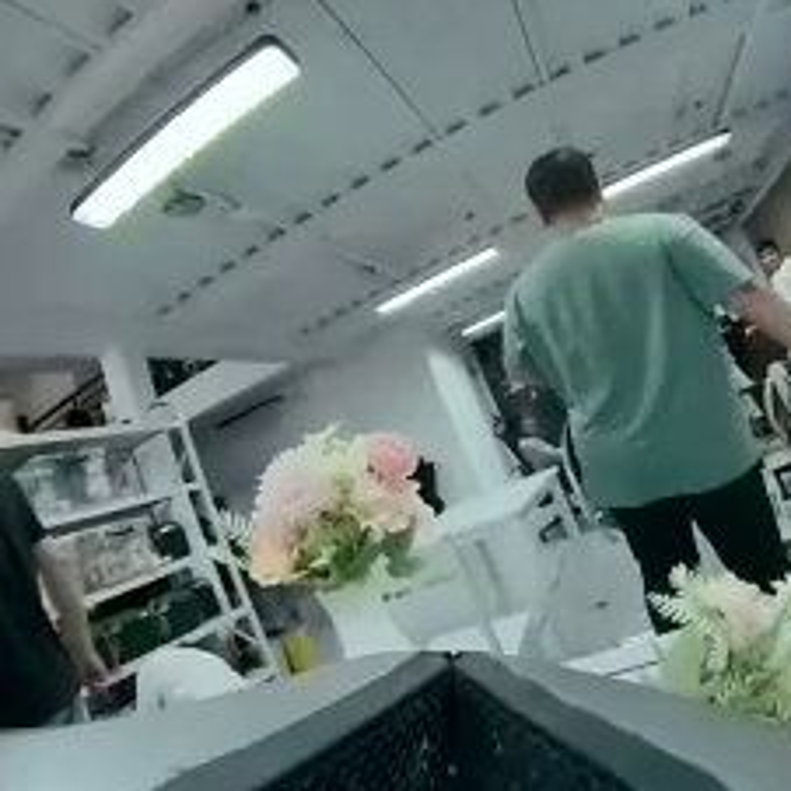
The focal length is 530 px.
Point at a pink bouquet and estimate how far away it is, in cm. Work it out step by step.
Pixel: (344, 516)
Opposite edges: (257, 507), (425, 507)
Size in the image = 425 − 257 = 168 px
True size ≈ 13.1 cm
Depth = focal length × true size / size in the image = 530 × 13.1 / 168 = 41.3 cm
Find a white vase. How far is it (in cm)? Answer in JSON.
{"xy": [358, 614], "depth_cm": 43.3}
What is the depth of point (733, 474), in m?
1.160
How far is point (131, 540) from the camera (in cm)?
262.0
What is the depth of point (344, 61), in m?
2.262
